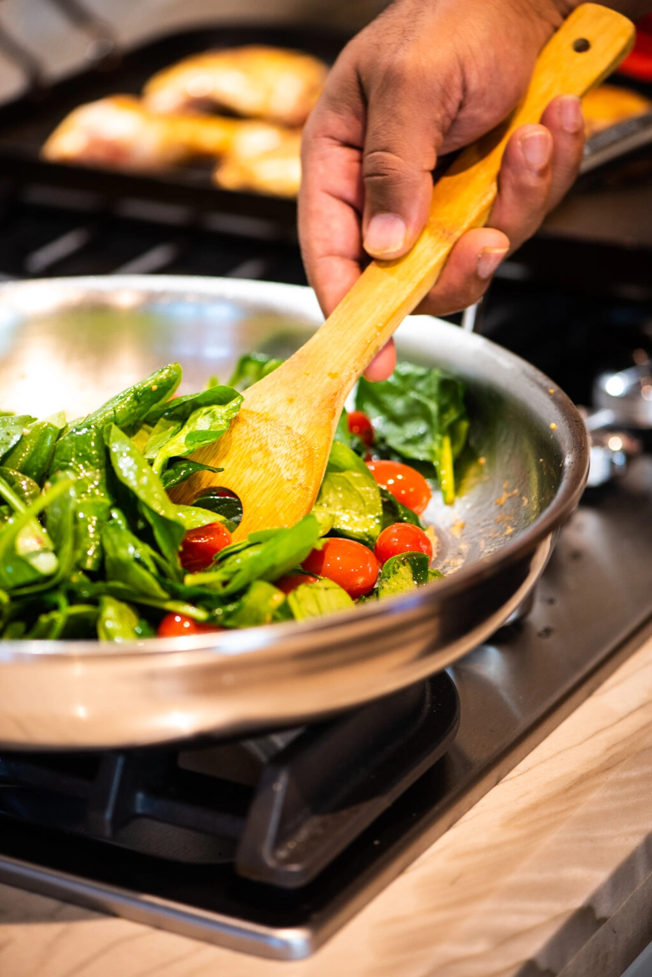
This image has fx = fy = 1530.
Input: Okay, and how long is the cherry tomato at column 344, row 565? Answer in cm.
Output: 2.9 cm.
